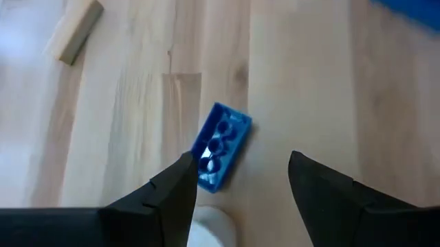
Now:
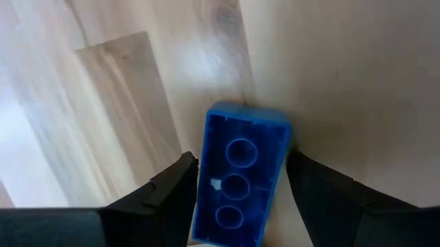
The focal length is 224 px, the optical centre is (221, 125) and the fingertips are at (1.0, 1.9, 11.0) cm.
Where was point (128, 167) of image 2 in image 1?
[160, 154]
